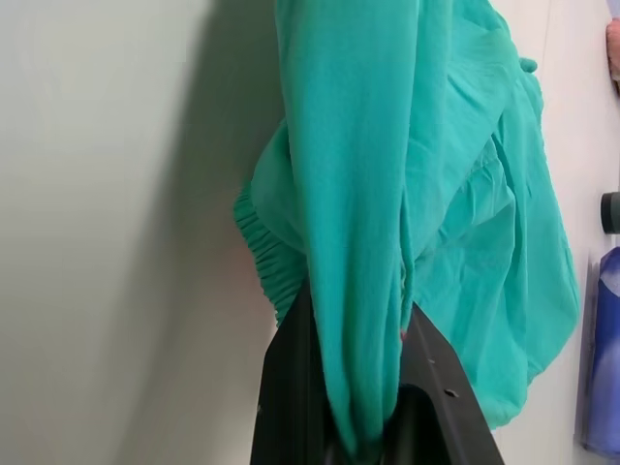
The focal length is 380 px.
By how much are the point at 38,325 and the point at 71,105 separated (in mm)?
48

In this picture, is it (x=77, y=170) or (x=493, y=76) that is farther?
(x=493, y=76)

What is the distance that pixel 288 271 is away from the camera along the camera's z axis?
0.094m

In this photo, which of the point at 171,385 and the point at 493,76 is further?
the point at 493,76

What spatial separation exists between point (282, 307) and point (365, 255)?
4.2cm

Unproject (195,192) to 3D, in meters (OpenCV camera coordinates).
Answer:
(-0.030, -0.011, 0.104)

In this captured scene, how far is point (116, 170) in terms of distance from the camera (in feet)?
0.294

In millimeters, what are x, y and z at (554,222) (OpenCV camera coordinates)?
(122, -5, 186)

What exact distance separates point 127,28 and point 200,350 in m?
0.084

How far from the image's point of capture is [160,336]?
0.098 metres

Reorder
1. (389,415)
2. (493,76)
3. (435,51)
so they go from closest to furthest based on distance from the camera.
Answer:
(389,415)
(435,51)
(493,76)

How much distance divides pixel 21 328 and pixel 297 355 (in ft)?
0.195

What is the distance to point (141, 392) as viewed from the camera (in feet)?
0.310

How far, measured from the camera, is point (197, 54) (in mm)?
103

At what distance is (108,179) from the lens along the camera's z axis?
0.290 ft

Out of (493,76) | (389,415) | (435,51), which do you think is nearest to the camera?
(389,415)

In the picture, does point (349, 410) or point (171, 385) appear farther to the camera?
point (171, 385)

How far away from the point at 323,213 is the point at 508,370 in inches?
5.82

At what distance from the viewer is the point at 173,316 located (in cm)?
10.0

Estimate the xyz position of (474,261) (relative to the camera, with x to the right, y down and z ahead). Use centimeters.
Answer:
(6.6, 1.1, 14.8)

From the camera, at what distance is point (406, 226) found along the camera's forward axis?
0.231 feet

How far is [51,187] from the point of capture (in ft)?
0.263
